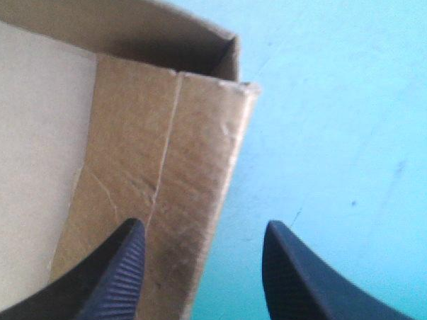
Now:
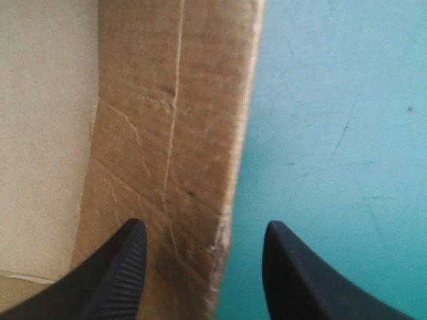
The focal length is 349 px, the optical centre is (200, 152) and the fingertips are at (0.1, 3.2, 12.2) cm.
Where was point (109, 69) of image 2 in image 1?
[98, 141]
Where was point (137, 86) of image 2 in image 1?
[122, 168]
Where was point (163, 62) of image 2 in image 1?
[149, 158]
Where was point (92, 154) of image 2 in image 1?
[70, 215]
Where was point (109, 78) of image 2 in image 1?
[96, 150]
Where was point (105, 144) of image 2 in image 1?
[83, 210]
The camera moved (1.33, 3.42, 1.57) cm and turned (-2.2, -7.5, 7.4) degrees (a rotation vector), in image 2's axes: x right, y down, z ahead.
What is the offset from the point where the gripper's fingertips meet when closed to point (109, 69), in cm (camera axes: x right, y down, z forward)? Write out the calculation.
In image 1: (98, 141)
Lens distortion: small
Corrected for the turn = (98, 141) rotated by (2.2, 7.5, -7.4) degrees = (144, 138)
Disparity in y = 138 - 69 = 69 px
Pixels from centre = 138 - 152 = -14 px
Depth = (focal length * move down - pixels from centre * move ahead) / disparity = (349 * 3.42 - (-14) * 1.57) / 69 = (1193.58 - (-21.98)) / 69 = 1215.56 / 69 = 17.6 cm
Right of the camera = (x - centre x) * depth / focal length = (109 - 200) * 17.6 / 349 = -4.6 cm
Down from the camera = (y - centre y) * depth / focal length = (69 - 152) * 17.6 / 349 = -4.2 cm
From the fingertips = (right, down, depth) - fingertips = (-4.6, -4.2, 17.6) - (0.1, 3.2, 12.2) = (-4.7, -7.4, 5.4) cm
Is that point where the fingertips would close? no
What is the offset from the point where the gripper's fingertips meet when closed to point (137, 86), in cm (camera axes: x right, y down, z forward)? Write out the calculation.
In image 1: (122, 168)
Lens distortion: small
Corrected for the turn = (122, 168) rotated by (2.2, 7.5, -7.4) degrees = (171, 161)
Disparity in y = 161 - 86 = 75 px
Pixels from centre = 161 - 152 = 9 px
Depth = (focal length * move down - pixels from centre * move ahead) / disparity = (349 * 3.42 - 9 * 1.57) / 75 = (1193.58 - 14.13) / 75 = 1179.45 / 75 = 15.7 cm
Right of the camera = (x - centre x) * depth / focal length = (137 - 200) * 15.7 / 349 = -2.8 cm
Down from the camera = (y - centre y) * depth / focal length = (86 - 152) * 15.7 / 349 = -3.0 cm
From the fingertips = (right, down, depth) - fingertips = (-2.8, -3.0, 15.7) - (0.1, 3.2, 12.2) = (-2.9, -6.2, 3.5) cm
Is that point where the fingertips would close? no
